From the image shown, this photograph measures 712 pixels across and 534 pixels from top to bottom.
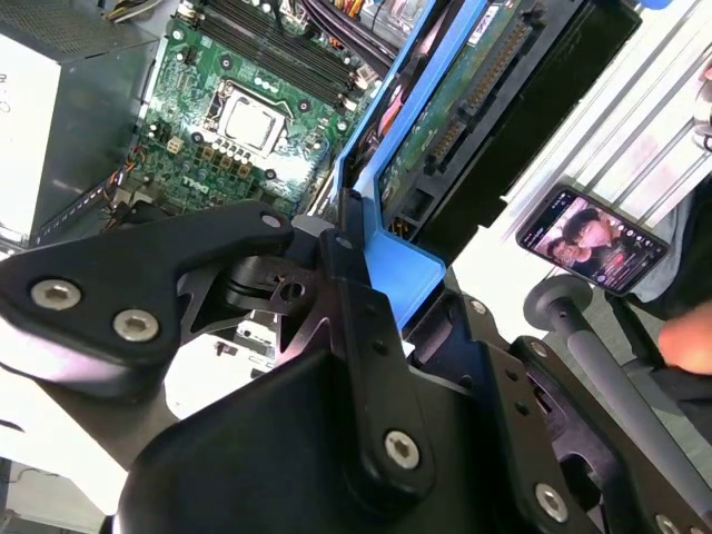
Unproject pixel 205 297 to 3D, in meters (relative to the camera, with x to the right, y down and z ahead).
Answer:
(-0.036, 0.008, 0.104)

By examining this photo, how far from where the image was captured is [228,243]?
0.10 m

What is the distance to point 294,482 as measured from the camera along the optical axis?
0.199 feet

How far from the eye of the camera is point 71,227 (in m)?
0.37

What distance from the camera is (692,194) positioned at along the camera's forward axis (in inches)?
17.96

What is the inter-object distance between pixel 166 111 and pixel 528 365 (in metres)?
0.39

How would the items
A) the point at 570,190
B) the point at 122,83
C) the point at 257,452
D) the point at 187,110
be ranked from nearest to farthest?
the point at 257,452 → the point at 122,83 → the point at 187,110 → the point at 570,190

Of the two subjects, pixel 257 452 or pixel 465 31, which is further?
pixel 465 31

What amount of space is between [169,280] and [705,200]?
56.1 centimetres

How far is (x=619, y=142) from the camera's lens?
0.43 meters

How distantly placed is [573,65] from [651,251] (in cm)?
46.9

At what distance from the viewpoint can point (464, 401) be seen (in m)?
0.09

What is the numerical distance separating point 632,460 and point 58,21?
386mm

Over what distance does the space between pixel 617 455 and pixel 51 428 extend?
105 mm

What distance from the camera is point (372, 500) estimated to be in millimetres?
61

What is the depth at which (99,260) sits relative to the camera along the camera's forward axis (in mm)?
75

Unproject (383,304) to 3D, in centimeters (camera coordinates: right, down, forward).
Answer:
(0.6, 0.9, 9.6)

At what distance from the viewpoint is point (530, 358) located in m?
0.12

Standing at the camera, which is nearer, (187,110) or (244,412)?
(244,412)

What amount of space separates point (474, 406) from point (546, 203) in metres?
0.41

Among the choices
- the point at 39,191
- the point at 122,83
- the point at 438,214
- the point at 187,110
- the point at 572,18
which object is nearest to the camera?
the point at 572,18

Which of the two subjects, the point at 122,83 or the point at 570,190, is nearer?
the point at 122,83

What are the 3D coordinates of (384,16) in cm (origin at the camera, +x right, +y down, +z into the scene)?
(2.3, -19.6, 34.5)
